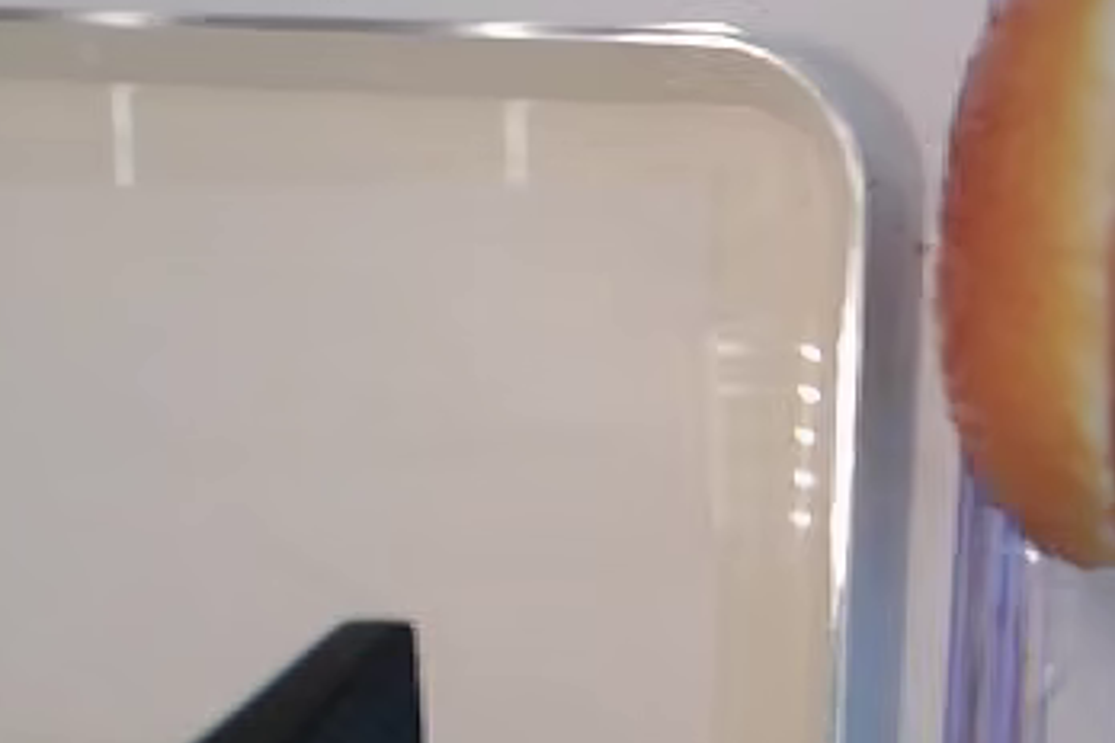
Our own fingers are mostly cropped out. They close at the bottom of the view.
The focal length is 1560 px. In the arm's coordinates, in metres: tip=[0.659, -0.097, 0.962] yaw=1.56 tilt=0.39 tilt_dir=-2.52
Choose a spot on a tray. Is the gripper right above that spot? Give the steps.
Tray: at (251, 331)
Going straight down, the gripper lands at: (987, 481)
Offset right in the image ~ -0.149 m
Offset up in the image ~ 0.025 m
Image right, in the arm's axes = (cos(yaw), sin(yaw)) = (cos(1.56), sin(1.56)) = (0.011, 1.000)
Image up, in the arm's axes = (-sin(yaw), cos(yaw)) = (-1.000, 0.011)
Move = offset right * image right + offset up * image up = -0.149 * (0.011, 1.000) + 0.025 * (-1.000, 0.011) = (-0.027, -0.149) m
Goal = tip + move = (0.659, -0.097) + (-0.027, -0.149) = (0.632, -0.246) m
Length of the move = sqrt((-0.027)**2 + (-0.149)**2) = 0.151 m
Lined up (within 0.02 m)? 0.151 >= 0.02, so no
